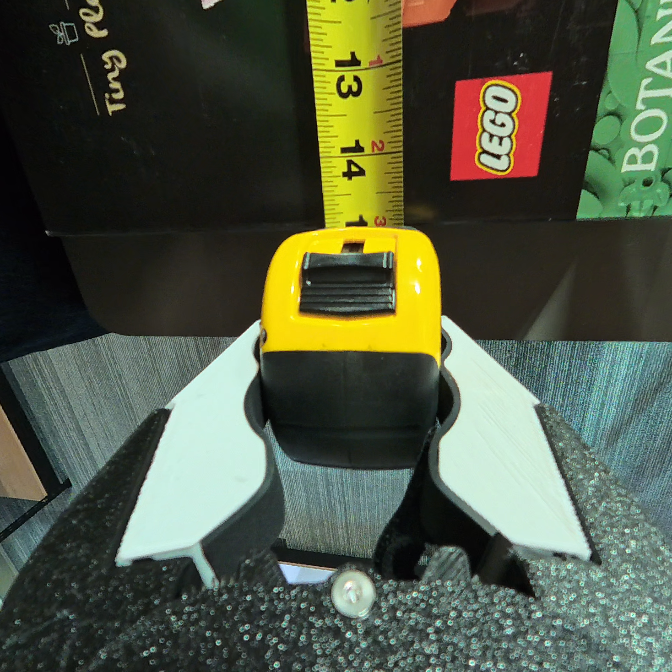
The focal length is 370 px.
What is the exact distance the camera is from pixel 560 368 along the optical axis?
0.86 meters

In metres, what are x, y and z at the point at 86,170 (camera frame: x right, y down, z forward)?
(-0.103, -0.068, 0.165)

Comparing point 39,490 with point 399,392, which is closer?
point 399,392

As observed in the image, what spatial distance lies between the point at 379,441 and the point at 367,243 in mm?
55

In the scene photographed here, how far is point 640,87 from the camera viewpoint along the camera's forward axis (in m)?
0.11

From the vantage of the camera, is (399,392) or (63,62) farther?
(63,62)

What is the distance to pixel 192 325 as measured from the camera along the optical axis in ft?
0.82

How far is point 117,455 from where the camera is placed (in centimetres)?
7.9

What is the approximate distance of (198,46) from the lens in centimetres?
13.8

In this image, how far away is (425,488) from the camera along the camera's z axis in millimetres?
74

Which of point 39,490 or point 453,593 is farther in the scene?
point 39,490

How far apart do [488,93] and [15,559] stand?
2.62 meters

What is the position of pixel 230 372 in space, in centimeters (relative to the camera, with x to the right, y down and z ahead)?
(-2.8, 1.1, 10.3)

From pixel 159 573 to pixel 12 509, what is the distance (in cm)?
225.5

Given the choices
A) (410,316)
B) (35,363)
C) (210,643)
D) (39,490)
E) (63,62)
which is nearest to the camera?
(210,643)

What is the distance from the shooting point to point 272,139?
0.14 meters

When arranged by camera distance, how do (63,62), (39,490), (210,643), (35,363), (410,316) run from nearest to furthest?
(210,643), (410,316), (63,62), (35,363), (39,490)

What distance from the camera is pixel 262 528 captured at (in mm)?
71

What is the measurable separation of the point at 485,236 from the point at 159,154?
5.97 inches

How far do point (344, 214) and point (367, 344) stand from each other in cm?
7.5

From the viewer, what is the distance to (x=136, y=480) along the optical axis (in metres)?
0.07

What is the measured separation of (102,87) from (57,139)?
0.03 m

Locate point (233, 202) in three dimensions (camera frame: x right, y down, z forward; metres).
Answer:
(-0.040, -0.053, 0.155)
